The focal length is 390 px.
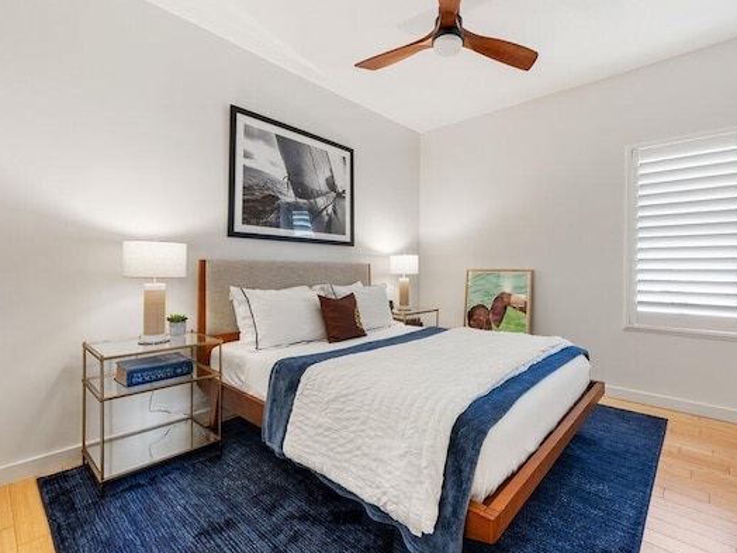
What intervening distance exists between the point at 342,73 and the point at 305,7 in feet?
2.89

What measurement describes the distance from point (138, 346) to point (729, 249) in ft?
13.2

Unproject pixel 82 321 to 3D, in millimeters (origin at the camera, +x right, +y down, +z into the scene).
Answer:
(-1649, 261, 2375)

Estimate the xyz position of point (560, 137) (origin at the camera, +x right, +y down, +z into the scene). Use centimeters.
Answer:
(186, -134, 358)

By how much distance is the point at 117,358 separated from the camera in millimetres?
2038

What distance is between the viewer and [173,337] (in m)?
2.46

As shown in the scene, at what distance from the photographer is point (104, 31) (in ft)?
7.96

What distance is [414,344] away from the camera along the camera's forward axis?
2516 millimetres

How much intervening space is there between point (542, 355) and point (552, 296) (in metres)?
1.64

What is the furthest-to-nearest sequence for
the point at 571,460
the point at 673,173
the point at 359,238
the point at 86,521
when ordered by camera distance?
the point at 359,238 > the point at 673,173 > the point at 571,460 > the point at 86,521

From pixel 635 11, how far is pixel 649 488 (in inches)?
117

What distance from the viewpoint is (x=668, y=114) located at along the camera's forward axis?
2.97 metres

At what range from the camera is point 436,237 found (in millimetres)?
4641

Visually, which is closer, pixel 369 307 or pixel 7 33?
pixel 7 33

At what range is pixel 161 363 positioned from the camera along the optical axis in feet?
7.31

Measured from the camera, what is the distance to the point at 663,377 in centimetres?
303

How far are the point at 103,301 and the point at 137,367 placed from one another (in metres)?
0.57

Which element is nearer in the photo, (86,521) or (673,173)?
(86,521)

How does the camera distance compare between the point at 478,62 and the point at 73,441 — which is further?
the point at 478,62

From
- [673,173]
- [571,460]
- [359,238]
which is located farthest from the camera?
[359,238]

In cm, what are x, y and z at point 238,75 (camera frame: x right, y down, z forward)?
(-99, -155, 305)

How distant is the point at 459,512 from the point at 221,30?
332 cm

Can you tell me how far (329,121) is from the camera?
372 cm
